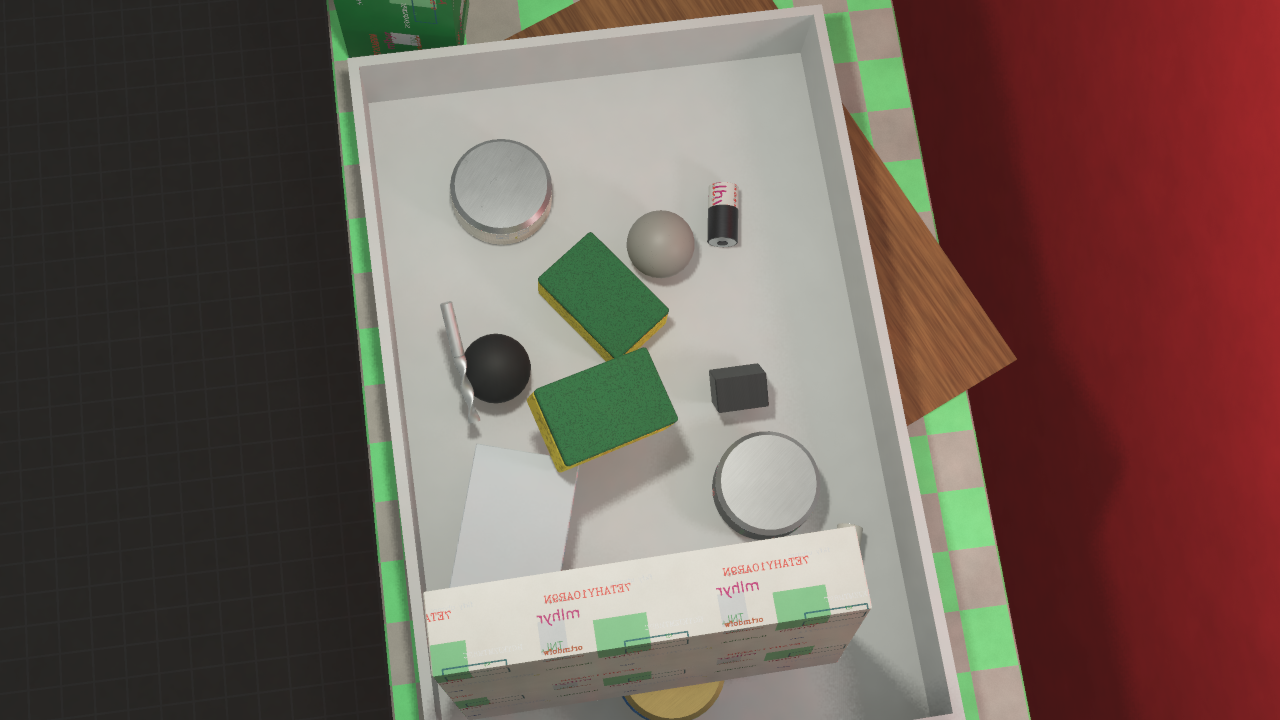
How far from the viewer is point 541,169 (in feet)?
4.307

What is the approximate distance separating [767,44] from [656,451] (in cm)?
37.1

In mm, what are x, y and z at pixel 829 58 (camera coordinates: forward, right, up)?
(1314, 159, 253)

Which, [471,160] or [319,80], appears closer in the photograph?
[471,160]

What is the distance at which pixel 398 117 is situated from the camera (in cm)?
135.5

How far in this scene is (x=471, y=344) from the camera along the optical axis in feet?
4.149

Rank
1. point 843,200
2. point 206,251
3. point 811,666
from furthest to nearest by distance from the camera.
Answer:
1. point 206,251
2. point 843,200
3. point 811,666

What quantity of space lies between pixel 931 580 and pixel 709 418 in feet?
0.746

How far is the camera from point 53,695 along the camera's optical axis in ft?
6.749

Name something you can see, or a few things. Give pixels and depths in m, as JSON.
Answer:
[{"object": "can", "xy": [501, 191], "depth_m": 1.306}]

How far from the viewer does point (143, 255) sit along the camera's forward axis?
221.9cm

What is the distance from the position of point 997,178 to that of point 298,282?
974 millimetres

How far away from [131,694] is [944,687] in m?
1.267

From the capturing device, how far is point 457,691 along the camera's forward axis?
1.065 meters

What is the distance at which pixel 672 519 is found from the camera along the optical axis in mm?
1278

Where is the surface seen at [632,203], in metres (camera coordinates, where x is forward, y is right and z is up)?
(1.347, -0.006, 0.134)

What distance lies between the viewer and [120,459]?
7.029 feet

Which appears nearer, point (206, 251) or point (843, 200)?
point (843, 200)
